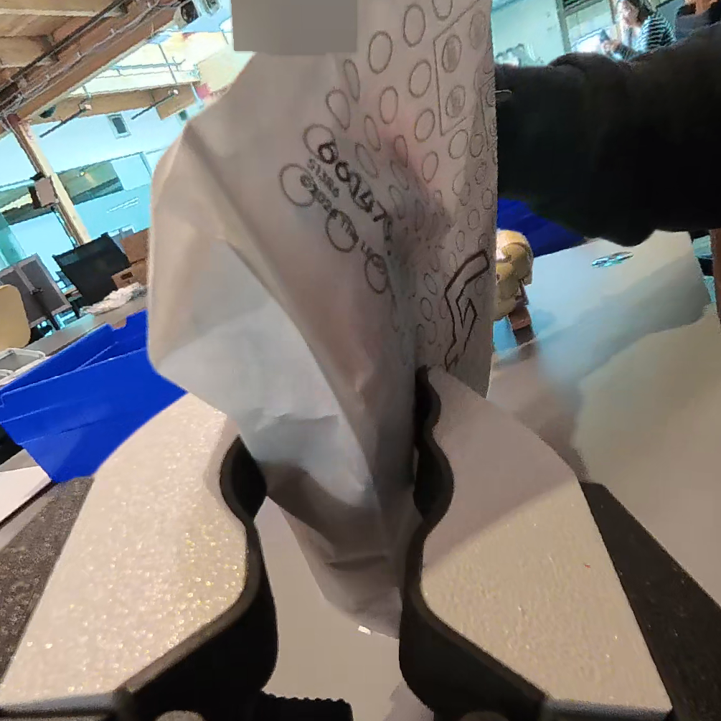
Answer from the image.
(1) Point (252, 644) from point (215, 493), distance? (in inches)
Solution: 1.0 inches
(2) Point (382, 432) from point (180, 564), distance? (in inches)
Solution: 1.6 inches
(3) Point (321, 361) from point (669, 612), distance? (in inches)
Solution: 2.2 inches
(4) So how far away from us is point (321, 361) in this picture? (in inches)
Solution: 3.3 inches
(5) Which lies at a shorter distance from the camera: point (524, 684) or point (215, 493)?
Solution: Point (524, 684)
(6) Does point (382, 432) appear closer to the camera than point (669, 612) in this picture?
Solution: No
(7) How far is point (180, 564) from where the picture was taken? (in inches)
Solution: 2.9 inches
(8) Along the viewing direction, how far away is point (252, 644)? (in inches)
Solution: 2.7 inches
